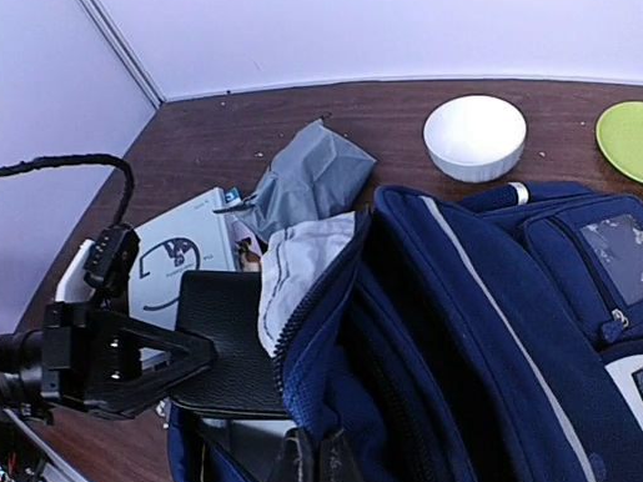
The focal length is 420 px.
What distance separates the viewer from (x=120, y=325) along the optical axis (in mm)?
253

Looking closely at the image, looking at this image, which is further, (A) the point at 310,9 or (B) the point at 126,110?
(B) the point at 126,110

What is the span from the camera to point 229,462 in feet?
0.813

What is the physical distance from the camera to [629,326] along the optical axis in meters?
0.282

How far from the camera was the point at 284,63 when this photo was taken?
2.388ft

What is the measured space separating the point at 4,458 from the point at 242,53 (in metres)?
0.802

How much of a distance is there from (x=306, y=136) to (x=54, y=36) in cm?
61.0

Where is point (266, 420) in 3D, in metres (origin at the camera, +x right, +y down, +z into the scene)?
(-0.035, 0.118, 0.262)

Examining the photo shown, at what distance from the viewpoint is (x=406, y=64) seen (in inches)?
25.47

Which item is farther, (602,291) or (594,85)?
(594,85)

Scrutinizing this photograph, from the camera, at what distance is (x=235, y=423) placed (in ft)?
0.893

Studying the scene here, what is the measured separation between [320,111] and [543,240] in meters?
0.438

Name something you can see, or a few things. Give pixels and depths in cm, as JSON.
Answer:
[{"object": "white book", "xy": [172, 251], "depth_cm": 51.5}, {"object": "flat black case", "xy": [235, 340], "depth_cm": 27.6}]

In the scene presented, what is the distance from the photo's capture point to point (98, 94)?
791 mm

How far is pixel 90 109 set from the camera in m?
0.778

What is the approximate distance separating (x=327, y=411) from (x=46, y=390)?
0.655 feet

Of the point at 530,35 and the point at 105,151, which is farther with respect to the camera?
the point at 105,151

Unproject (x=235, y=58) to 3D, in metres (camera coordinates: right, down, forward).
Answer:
(-0.166, -0.352, 0.753)
